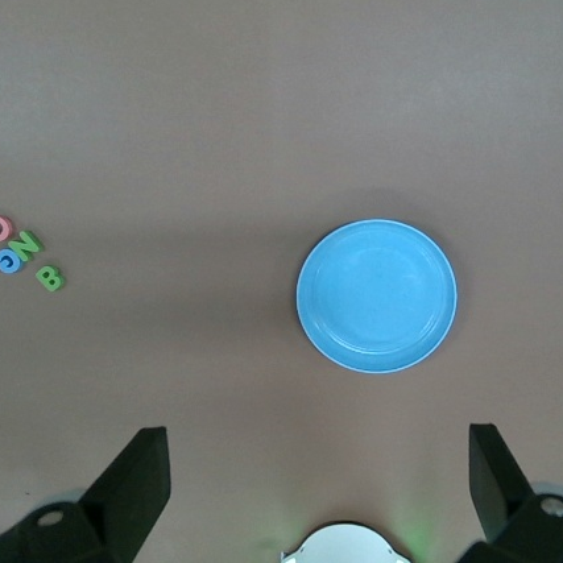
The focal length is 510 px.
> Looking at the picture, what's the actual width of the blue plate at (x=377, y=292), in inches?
Approximately 7.8 inches.
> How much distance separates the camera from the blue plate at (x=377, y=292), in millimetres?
Roughly 650 millimetres from the viewpoint.
